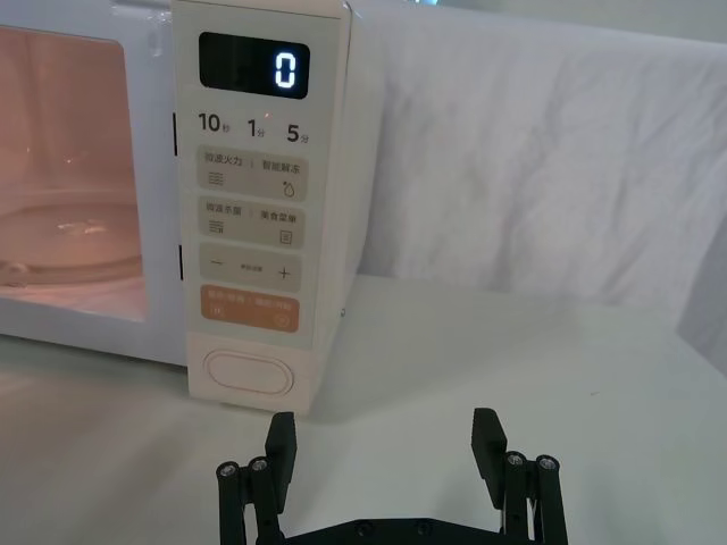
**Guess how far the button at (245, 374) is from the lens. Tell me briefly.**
The camera is separated from the button at (245, 374) by 11.0 in.

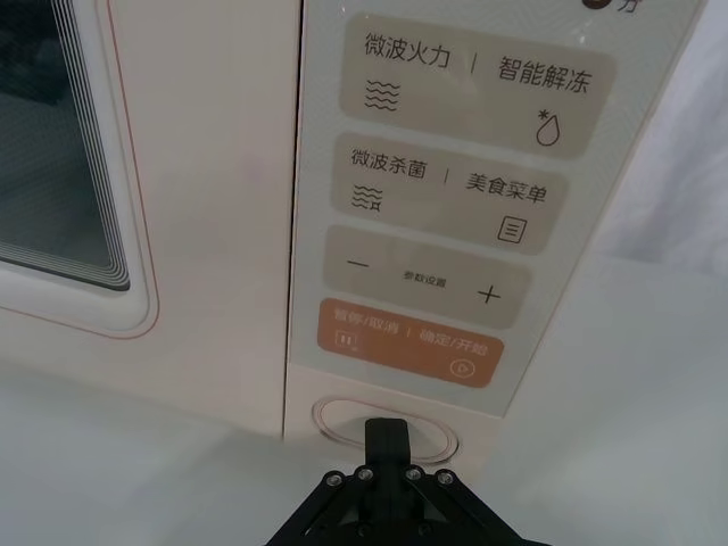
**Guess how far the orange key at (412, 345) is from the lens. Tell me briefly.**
The camera is separated from the orange key at (412, 345) by 5.7 in.

